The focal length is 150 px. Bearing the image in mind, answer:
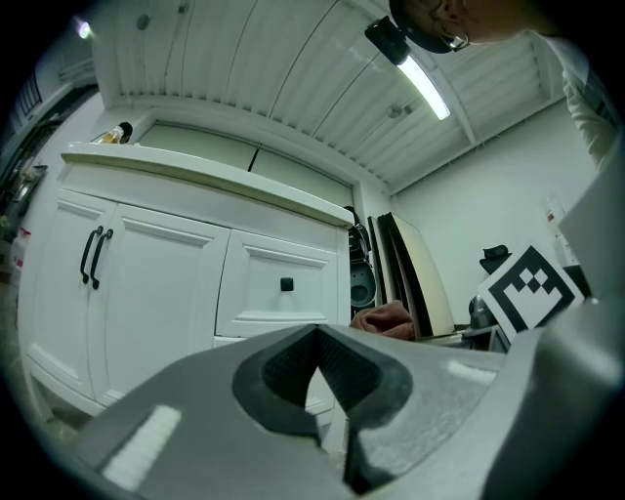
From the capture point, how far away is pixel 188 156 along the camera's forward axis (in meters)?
0.255

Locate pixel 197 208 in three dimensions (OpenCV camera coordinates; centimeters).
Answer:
(-26.1, -9.6, 27.9)

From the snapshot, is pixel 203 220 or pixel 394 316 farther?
pixel 203 220

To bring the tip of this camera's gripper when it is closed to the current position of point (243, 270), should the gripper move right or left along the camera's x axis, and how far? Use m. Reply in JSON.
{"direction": "left", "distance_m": 0.157}

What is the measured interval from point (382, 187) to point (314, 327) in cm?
312.4

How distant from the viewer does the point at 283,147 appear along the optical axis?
6.290 feet

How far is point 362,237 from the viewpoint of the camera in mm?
1418

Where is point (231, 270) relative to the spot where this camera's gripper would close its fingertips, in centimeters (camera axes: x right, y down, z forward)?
(-17.8, -1.2, 17.8)

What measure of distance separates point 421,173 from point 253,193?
9.857ft

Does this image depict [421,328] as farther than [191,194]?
Yes

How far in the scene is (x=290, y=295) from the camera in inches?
13.53

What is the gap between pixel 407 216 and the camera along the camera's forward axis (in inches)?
93.40

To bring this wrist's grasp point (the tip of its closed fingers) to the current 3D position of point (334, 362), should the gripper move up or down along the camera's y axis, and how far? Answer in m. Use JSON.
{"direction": "down", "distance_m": 0.021}

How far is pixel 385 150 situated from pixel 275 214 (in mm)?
2580

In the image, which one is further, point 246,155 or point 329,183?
point 329,183

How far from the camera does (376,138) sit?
5.968 ft

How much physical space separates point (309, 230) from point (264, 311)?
9.52 inches

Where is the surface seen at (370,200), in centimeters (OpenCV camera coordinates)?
(97.0, -83.6, 229.1)

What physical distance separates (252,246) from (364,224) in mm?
1994

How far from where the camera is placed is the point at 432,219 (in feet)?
6.580

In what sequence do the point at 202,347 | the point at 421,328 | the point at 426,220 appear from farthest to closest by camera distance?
the point at 426,220 → the point at 421,328 → the point at 202,347

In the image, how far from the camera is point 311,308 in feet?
1.178

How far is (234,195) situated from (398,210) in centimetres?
294.1

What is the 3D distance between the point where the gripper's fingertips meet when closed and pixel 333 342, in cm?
2.6

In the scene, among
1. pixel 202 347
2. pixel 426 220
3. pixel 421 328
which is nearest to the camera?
pixel 202 347

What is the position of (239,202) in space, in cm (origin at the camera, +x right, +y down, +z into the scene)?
(-18.1, -12.0, 33.5)

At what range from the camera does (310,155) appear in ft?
6.669
